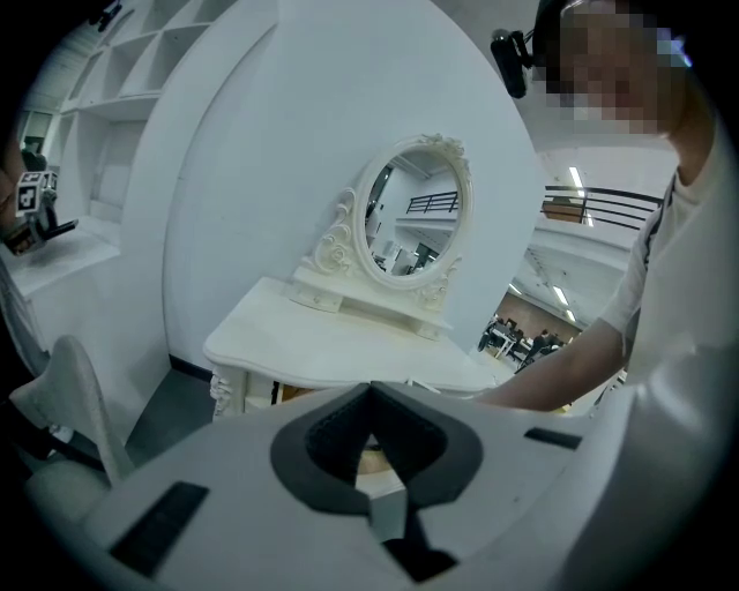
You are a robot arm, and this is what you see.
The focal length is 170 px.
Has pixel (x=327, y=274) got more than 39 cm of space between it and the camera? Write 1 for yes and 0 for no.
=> 1
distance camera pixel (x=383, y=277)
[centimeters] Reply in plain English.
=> The camera sees pixel (x=383, y=277) at a depth of 73.1 cm.
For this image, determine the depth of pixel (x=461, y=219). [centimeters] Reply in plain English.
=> The estimated depth of pixel (x=461, y=219) from the camera is 73.7 cm.
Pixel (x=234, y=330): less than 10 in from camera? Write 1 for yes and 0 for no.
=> 0
